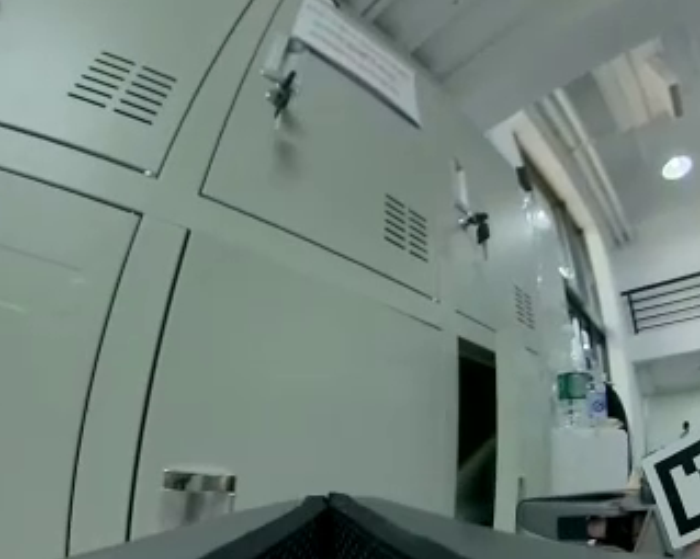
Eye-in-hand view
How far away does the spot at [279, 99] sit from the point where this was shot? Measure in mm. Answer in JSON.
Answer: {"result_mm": 267}
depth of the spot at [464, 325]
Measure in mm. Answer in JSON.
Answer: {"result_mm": 378}
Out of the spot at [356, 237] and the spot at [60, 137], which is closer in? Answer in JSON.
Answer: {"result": "spot at [60, 137]"}
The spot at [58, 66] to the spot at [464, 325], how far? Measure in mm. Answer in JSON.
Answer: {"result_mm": 451}
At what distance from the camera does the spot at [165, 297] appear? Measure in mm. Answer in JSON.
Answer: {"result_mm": 180}
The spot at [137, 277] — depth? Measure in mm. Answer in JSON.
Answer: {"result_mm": 173}
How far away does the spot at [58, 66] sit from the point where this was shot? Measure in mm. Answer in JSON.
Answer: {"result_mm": 176}
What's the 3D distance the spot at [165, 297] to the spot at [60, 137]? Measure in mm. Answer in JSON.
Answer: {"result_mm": 132}
